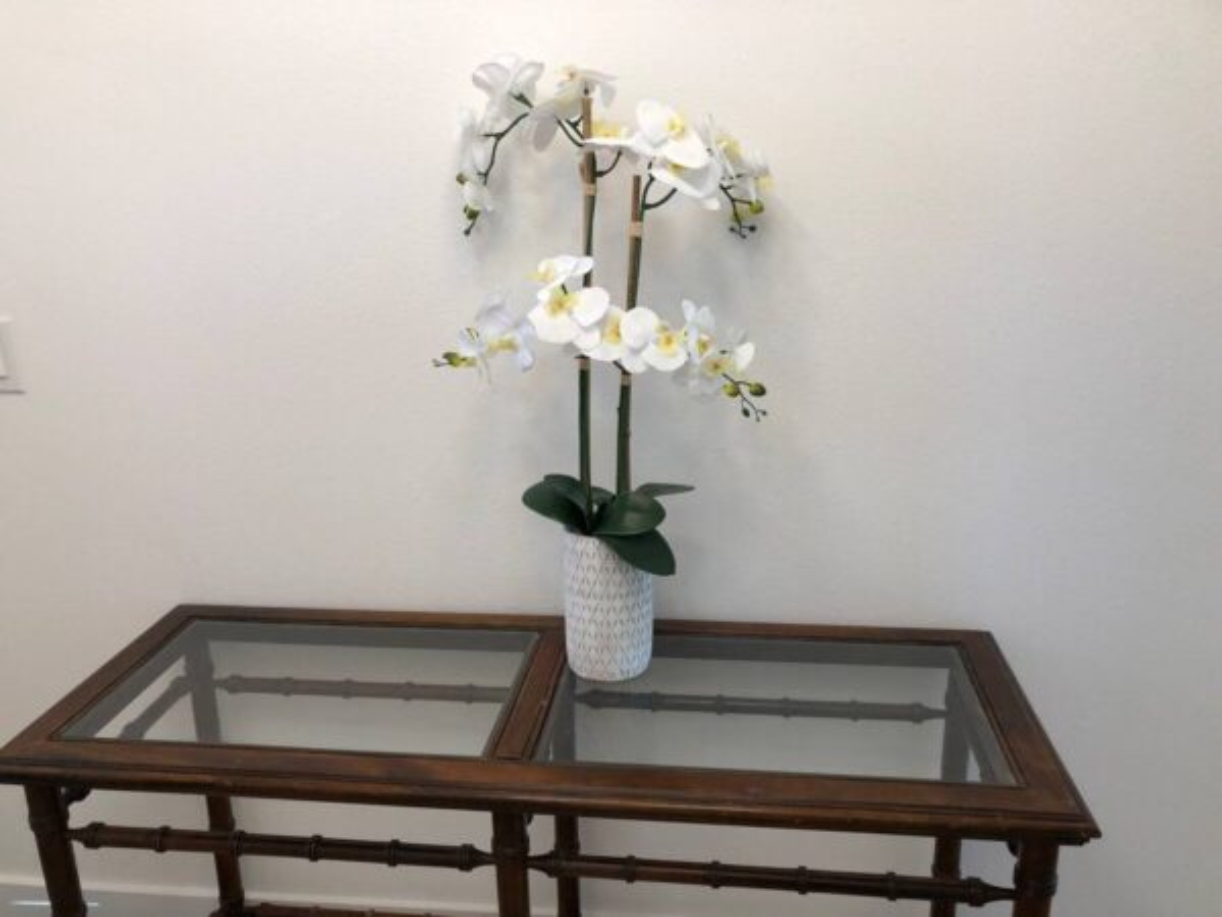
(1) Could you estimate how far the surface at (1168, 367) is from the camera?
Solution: 150 centimeters
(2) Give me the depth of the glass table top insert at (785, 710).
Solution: 150 centimeters
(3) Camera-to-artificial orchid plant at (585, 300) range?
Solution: 133 centimeters
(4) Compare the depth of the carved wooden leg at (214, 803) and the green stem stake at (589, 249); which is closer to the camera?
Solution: the green stem stake
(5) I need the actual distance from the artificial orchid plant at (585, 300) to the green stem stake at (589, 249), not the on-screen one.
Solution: 13 centimeters
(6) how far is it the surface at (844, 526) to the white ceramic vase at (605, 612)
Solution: 36 centimeters
